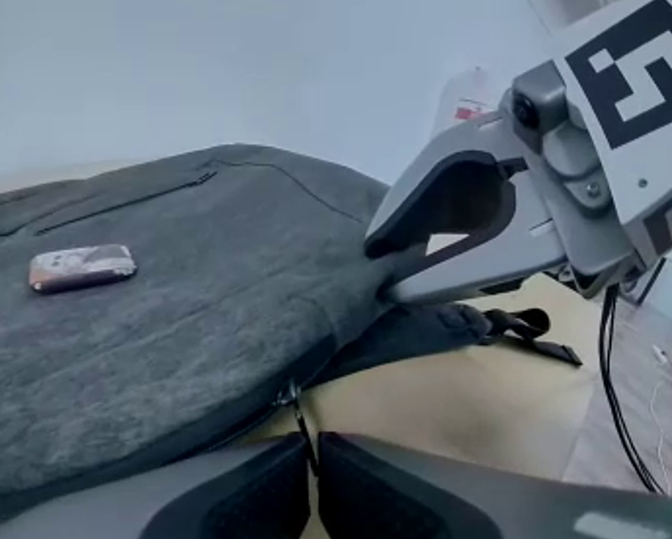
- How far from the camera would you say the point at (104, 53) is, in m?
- 0.527 m.
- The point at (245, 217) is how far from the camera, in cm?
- 23.9 cm.
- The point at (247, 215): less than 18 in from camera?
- Yes.
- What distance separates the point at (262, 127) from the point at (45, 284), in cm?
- 89.7 cm.
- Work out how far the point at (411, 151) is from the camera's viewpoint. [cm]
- 136.9 cm.
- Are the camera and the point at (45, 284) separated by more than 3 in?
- Yes.
